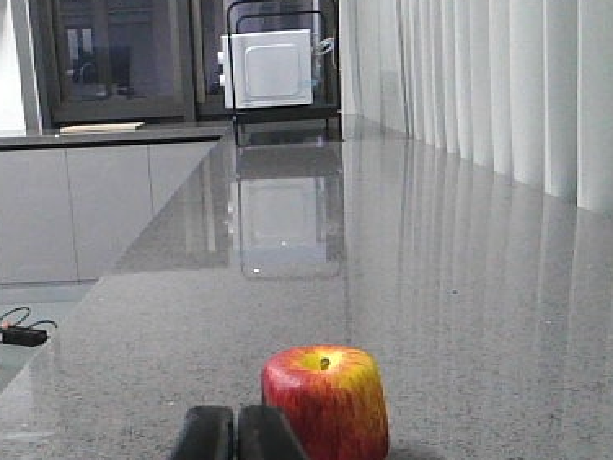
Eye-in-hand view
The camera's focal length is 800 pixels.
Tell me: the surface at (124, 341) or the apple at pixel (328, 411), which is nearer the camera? The apple at pixel (328, 411)
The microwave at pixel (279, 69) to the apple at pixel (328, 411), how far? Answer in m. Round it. Approximately 2.4 meters
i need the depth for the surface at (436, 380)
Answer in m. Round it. Approximately 0.6 meters
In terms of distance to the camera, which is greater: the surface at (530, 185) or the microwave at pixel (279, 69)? The microwave at pixel (279, 69)
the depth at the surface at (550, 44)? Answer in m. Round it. Approximately 1.3 meters
